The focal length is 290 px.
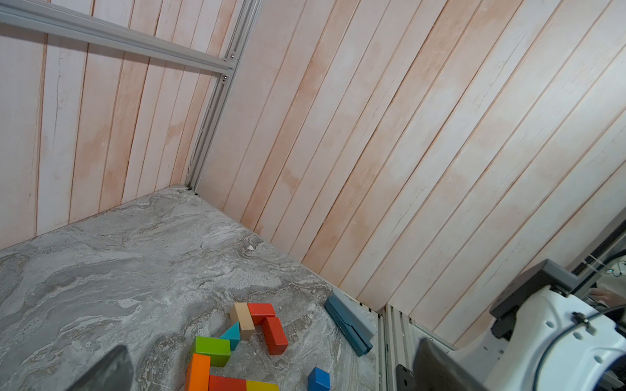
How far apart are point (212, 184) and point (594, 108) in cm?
98.2

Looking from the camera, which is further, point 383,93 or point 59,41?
point 383,93

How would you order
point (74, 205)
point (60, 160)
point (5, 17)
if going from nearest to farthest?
point (5, 17) < point (60, 160) < point (74, 205)

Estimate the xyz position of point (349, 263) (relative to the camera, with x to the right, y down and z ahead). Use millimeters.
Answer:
(104, 197, 909)

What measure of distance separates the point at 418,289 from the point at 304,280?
1.139ft

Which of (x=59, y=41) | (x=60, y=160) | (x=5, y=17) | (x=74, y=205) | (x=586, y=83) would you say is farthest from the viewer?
(x=586, y=83)

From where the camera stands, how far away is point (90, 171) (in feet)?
1.72

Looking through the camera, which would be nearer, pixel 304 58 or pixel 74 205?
pixel 74 205

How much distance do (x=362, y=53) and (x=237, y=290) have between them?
633 mm

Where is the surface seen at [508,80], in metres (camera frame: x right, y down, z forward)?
(0.444, -0.249, 0.727)

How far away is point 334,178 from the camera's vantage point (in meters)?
0.85

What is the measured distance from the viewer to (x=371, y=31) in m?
0.74

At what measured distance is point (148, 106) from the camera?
0.60 metres

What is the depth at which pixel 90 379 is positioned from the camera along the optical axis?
0.228ft

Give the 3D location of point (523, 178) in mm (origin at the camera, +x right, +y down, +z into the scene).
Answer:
(502, -40, 775)

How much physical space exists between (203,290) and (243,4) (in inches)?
27.49

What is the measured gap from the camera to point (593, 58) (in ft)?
2.28

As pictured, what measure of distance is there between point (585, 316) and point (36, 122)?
72.5 centimetres

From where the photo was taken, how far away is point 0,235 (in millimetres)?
401

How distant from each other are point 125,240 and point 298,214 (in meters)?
0.49

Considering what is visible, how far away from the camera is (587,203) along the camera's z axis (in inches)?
30.20

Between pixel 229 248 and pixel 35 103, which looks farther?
pixel 229 248

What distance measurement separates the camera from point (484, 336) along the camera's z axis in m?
0.43
